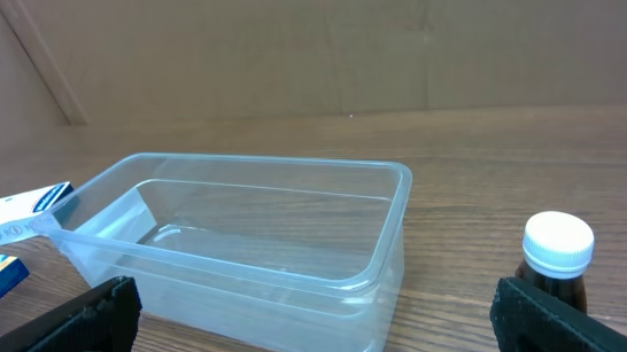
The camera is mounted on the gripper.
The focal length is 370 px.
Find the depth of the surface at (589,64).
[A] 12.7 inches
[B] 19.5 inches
[B]
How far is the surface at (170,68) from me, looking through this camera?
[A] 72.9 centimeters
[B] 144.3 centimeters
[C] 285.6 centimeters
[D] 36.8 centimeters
[A]
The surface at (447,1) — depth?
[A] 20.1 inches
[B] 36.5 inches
[A]
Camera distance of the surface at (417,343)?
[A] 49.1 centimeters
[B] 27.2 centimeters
[B]
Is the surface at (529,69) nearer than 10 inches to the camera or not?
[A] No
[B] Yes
[A]
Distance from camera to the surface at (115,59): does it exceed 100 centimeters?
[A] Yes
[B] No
[B]
